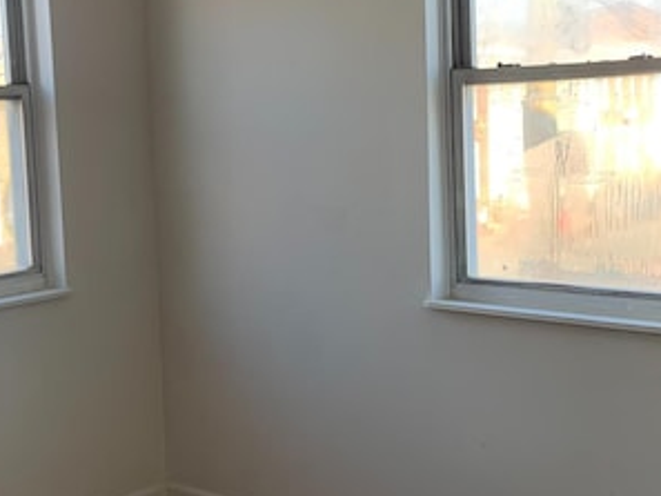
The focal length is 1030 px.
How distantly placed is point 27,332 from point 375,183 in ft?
4.36

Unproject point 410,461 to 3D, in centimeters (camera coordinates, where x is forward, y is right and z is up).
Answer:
(339, 26, -69)

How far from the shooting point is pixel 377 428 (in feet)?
11.4

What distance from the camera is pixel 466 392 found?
10.6ft

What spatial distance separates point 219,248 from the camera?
151 inches

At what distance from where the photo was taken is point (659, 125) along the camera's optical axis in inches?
110

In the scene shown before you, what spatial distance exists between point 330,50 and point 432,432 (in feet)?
4.23

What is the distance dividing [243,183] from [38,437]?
45.2 inches

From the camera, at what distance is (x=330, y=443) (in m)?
3.60

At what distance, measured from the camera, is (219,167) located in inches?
149

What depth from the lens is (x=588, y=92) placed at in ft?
9.59

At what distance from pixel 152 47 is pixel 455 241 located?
4.75ft

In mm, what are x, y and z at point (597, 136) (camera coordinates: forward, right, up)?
(2922, 759, 318)

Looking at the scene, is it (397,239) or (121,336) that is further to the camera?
(121,336)

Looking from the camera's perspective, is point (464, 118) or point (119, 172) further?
point (119, 172)

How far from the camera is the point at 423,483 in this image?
11.0ft

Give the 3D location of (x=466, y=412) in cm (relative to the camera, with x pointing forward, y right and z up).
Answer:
(323, 42, -51)

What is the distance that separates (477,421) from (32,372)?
1560mm

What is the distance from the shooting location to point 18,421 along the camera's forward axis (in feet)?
11.8

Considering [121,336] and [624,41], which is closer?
[624,41]

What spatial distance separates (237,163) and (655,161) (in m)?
1.52
